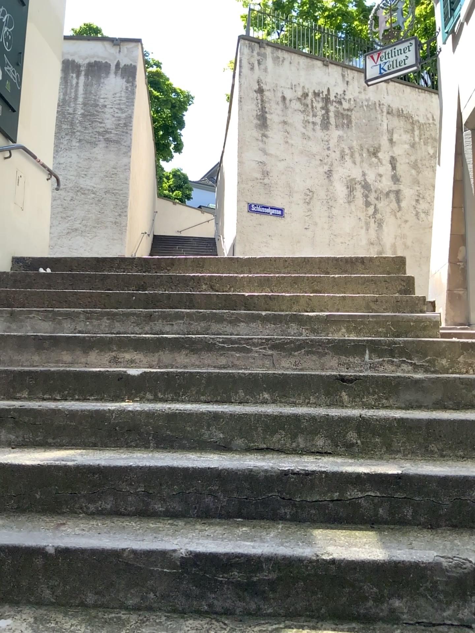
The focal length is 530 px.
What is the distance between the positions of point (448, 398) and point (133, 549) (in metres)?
1.46

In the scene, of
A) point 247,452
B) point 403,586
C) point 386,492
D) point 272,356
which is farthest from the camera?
point 272,356

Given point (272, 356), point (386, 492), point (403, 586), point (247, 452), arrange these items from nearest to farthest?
point (403, 586), point (386, 492), point (247, 452), point (272, 356)

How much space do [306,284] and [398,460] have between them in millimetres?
1835

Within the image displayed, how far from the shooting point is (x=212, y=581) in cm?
140

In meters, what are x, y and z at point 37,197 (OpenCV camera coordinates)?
(-1.65, -0.96, 4.31)

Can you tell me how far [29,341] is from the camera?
9.30 feet

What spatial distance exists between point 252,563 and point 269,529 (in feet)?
0.64

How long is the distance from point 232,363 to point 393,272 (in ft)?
5.33

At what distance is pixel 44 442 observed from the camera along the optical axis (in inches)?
78.5

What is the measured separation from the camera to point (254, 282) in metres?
3.59

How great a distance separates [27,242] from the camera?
423 cm

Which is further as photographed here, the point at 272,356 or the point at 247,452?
the point at 272,356

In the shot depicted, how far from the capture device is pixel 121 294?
342 centimetres

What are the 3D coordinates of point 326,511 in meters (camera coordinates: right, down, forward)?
(0.28, 0.63, 1.69)

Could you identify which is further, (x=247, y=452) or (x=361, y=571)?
(x=247, y=452)

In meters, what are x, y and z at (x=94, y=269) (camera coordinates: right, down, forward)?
(-1.07, -0.33, 3.91)

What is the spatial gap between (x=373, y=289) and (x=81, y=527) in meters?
2.42

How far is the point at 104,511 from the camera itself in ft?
5.65

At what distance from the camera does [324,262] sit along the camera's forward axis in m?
3.88

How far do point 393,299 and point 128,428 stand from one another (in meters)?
1.94

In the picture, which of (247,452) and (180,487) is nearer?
(180,487)

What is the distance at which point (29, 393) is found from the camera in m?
2.32
